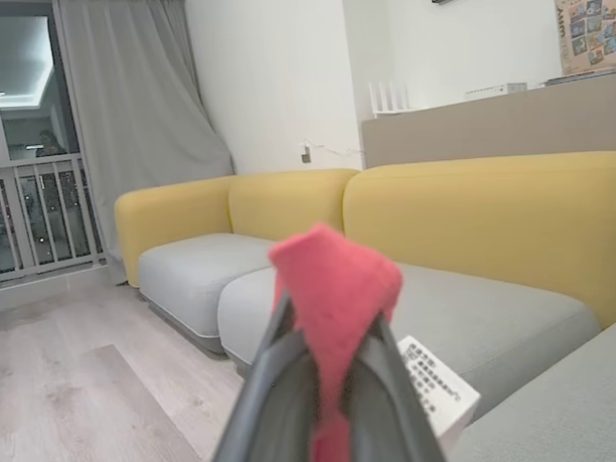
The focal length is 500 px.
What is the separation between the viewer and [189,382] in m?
1.87

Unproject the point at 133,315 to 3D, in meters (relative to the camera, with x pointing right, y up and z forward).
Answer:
(-0.969, -0.466, 2.821)

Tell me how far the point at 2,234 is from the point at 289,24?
2509 mm

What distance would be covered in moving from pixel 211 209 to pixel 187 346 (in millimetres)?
1109

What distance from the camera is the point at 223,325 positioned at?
6.107ft

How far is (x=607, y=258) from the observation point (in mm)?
1159

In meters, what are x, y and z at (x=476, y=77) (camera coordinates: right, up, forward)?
(0.752, 0.693, 2.130)

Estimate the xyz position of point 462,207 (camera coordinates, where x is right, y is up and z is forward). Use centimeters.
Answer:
(49.1, 7.5, 154.2)

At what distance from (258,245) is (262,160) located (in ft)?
3.90

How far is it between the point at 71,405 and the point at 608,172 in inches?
74.56

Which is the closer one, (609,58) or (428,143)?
(609,58)

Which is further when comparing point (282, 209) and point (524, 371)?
point (282, 209)

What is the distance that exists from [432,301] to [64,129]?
3448 mm

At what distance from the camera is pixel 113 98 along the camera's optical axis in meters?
3.59

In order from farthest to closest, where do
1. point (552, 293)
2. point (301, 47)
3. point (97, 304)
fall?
point (97, 304), point (301, 47), point (552, 293)

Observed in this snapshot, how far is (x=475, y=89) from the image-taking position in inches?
84.71

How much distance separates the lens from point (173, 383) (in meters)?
1.89

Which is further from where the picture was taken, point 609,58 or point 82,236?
point 82,236

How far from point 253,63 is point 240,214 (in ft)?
3.27

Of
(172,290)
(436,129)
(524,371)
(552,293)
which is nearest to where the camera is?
(524,371)

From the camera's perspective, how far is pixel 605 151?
1329 millimetres

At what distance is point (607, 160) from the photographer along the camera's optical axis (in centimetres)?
117.0

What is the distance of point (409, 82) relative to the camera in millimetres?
2480
